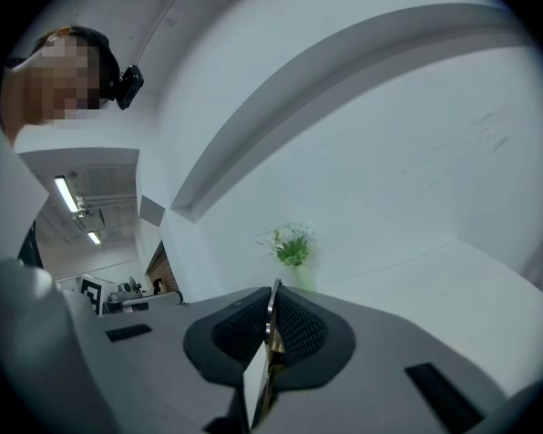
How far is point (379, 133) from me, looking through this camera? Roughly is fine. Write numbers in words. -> three hundred thirty-four millimetres
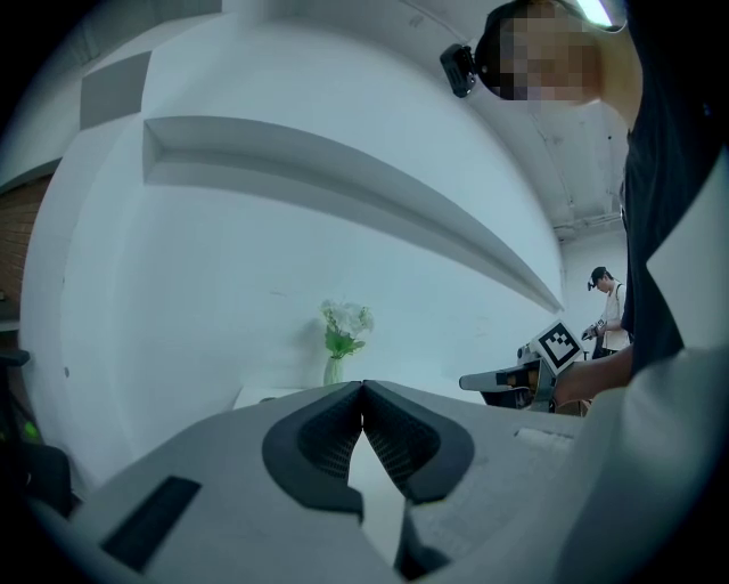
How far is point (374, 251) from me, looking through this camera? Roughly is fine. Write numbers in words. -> six hundred thirty-one millimetres
